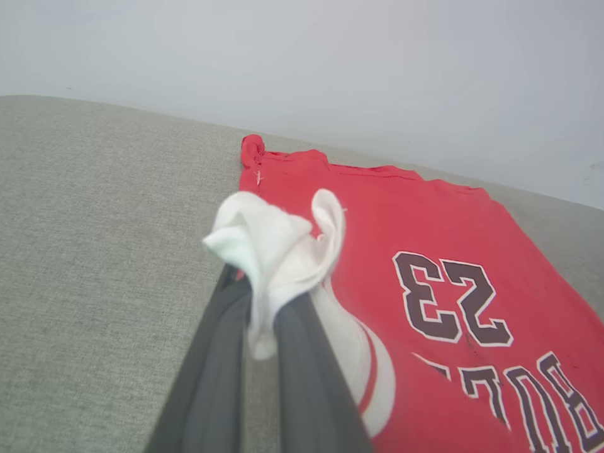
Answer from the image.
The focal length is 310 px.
<question>Checking: how far is the wall seen at column 378, row 63 from my camera right now? In cm, please. Leave out the unit.</question>
<answer>54.2</answer>
<question>The spot at column 160, row 335 is less than 39 centimeters from camera, true?</question>
<answer>Yes</answer>
